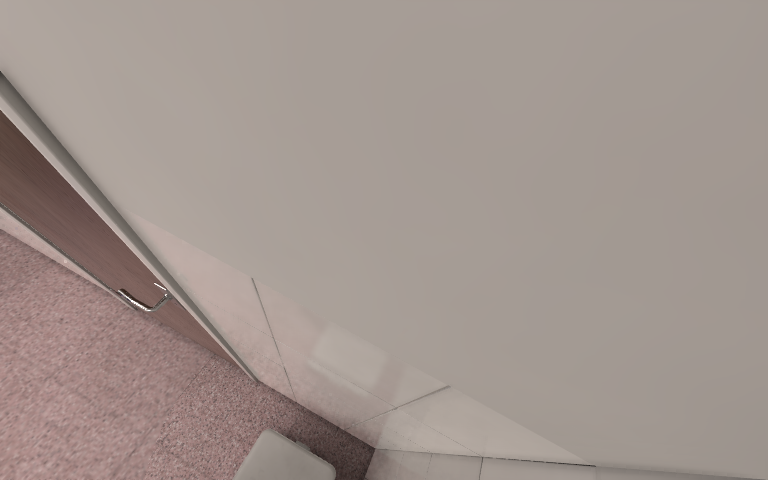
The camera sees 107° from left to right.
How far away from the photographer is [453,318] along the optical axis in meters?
0.243

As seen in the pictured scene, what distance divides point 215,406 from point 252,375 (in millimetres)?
282

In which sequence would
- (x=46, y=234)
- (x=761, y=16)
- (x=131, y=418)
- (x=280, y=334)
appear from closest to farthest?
1. (x=761, y=16)
2. (x=280, y=334)
3. (x=46, y=234)
4. (x=131, y=418)

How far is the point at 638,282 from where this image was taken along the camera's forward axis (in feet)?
0.470

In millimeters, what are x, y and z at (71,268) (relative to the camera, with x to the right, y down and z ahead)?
(-1802, 164, 1634)

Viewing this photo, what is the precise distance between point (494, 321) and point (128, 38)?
309mm

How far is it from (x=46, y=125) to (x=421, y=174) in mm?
446

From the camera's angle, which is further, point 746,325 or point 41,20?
point 41,20

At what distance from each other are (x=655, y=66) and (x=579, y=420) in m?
0.318

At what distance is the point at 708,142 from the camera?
0.311 ft

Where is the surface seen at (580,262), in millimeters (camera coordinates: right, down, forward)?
(104, 12, 149)

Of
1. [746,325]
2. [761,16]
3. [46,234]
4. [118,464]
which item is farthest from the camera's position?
[118,464]

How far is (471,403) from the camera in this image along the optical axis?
377mm

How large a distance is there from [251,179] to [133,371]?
6.360ft

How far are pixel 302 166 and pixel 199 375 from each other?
186.1 cm

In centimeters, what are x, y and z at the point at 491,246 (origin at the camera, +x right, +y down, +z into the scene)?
(6.4, 0.4, 16.8)

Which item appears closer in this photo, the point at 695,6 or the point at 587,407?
the point at 695,6

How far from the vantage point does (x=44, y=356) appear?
1476mm

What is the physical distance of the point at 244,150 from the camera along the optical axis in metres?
0.202

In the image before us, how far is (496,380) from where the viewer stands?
294mm

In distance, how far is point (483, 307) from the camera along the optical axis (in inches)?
8.42

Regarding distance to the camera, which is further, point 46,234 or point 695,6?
point 46,234

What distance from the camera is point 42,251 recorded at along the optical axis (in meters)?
1.654
